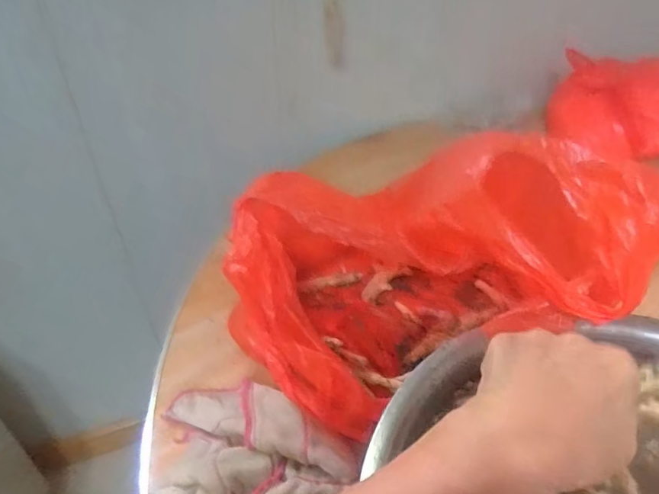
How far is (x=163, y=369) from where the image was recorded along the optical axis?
500 mm

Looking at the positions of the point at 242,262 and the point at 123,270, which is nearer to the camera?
the point at 242,262

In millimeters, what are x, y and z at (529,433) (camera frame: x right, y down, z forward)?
(95, 88, 220)

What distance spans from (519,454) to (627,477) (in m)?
0.15

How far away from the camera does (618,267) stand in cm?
32.7

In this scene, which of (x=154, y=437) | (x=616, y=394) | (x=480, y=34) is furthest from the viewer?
(x=480, y=34)

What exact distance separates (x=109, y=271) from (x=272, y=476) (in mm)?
938

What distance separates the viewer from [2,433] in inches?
42.59

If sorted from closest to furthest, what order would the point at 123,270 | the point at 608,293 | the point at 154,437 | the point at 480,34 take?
the point at 608,293 < the point at 154,437 < the point at 480,34 < the point at 123,270

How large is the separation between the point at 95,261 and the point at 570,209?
1.08 metres

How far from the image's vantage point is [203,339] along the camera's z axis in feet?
1.74

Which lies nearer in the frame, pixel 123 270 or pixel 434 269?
pixel 434 269

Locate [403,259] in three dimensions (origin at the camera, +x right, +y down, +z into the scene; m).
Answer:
(0.074, 0.013, 0.475)

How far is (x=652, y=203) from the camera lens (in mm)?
313

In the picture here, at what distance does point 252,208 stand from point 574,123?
2.433 feet

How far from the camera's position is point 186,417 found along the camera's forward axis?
1.491 feet

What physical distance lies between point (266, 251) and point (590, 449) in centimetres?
27.9

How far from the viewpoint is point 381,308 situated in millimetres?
549

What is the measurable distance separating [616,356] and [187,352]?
16.18 inches

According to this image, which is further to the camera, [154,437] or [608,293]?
[154,437]

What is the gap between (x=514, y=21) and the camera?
1.02 metres

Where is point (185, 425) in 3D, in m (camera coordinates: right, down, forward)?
(-0.135, 0.168, 0.451)

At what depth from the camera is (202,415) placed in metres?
0.45
